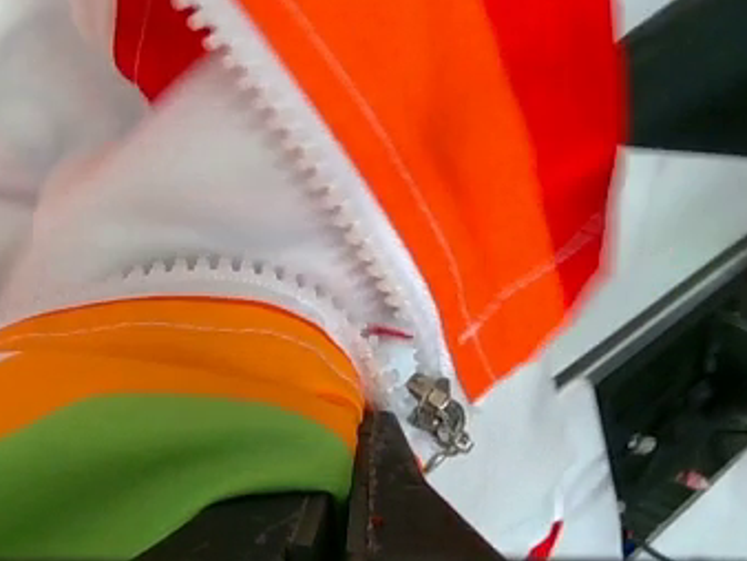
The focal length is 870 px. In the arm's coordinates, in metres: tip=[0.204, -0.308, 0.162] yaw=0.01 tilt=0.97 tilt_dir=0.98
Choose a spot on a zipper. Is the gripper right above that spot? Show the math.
Zipper: at (275, 73)
Going straight down, the gripper lands at: (66, 329)
Gap right in the image ≈ -0.021 m (measured in the arm's xy plane; from this camera angle, the point appears right of the landing spot)
Gap up in the image ≈ 0.055 m
Image right, in the arm's axes = (cos(yaw), sin(yaw)) = (cos(0.01), sin(0.01)) = (1.000, 0.010)
Image up, in the arm's axes = (-sin(yaw), cos(yaw)) = (-0.010, 1.000)
Move = gap right * image right + gap up * image up = -0.021 * (1.000, 0.010) + 0.055 * (-0.010, 1.000) = (-0.022, 0.055) m
Goal = tip + move = (0.204, -0.308) + (-0.022, 0.055) = (0.182, -0.253) m
Length of the move = sqrt((-0.022)^2 + 0.055^2) = 0.059 m
Lined up (within 0.02 m)? 0.059 >= 0.02, so no
